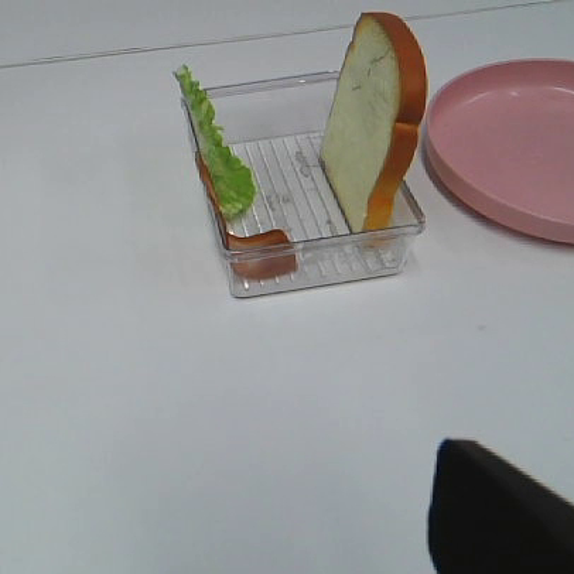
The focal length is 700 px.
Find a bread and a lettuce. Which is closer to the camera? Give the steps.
Bread: pixel (368, 149), depth ≈ 47.3 cm
Lettuce: pixel (233, 180), depth ≈ 53.3 cm
Depths: 47.3 < 53.3
Answer: bread
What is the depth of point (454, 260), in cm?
49.3
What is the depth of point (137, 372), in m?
0.439
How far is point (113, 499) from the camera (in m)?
0.383
